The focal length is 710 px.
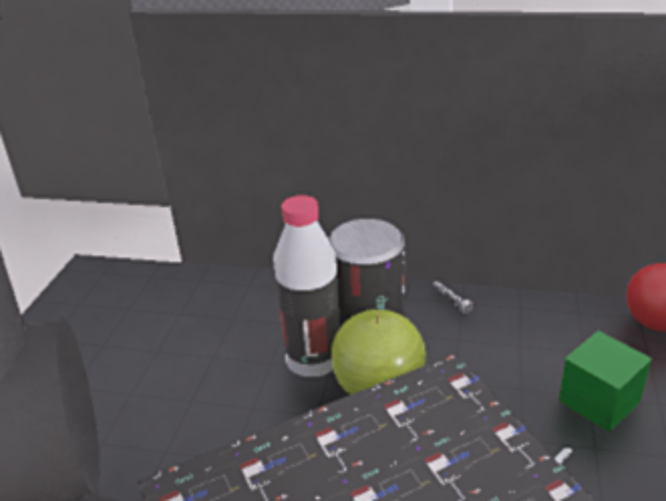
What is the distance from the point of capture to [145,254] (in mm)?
2058

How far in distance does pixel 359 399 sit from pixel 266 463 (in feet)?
0.305

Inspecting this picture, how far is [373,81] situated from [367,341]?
1.564 feet

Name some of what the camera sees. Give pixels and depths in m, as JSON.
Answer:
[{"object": "bottle", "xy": [306, 288], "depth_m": 0.622}, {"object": "cube", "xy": [604, 381], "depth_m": 0.585}]

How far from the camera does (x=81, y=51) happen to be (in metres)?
2.023

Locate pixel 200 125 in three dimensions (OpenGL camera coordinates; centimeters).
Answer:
(-19.9, 18.7, -106.6)

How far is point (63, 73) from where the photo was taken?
6.812 feet

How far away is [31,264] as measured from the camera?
80.61 inches

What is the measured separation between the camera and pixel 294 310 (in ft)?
2.094

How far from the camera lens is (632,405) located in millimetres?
619

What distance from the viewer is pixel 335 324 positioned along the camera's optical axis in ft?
2.172

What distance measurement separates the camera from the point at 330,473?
0.521m

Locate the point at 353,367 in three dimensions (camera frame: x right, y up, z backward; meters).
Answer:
(0.017, -0.099, -0.607)
